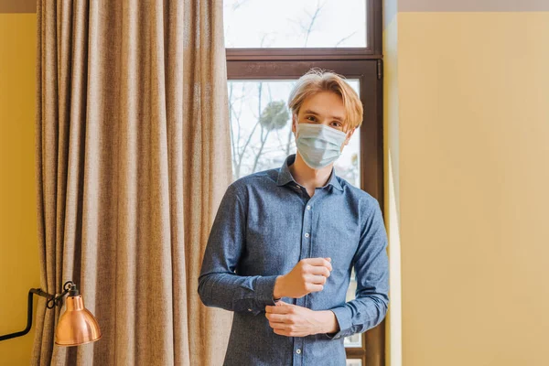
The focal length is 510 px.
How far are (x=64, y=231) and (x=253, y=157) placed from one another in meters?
0.79

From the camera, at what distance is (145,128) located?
1861mm

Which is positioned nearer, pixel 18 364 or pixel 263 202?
pixel 263 202

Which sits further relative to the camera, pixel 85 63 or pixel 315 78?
pixel 85 63

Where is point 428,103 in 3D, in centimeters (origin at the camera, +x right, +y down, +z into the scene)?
(55, -28, 184)

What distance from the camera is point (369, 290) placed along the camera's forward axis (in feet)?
4.20

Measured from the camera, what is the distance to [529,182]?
1836 mm

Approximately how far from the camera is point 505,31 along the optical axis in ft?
6.06

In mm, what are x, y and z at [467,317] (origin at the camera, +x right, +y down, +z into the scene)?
(694, 486, 1839)

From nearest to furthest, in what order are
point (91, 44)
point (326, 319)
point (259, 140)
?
point (326, 319) < point (91, 44) < point (259, 140)

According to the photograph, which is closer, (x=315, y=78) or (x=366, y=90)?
(x=315, y=78)

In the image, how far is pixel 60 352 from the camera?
69.9 inches

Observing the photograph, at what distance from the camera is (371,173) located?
6.86ft

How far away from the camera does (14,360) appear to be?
1975 millimetres

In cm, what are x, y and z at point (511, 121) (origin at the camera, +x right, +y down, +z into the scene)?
(85, -22, 184)

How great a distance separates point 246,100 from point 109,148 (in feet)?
1.94

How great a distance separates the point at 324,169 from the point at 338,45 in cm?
99

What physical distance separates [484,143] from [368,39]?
0.65 metres

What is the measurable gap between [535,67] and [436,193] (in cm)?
58

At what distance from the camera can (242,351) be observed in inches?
48.5

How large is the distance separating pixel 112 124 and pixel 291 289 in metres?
1.12

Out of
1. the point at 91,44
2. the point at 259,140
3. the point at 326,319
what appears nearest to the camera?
the point at 326,319

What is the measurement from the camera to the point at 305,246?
126cm
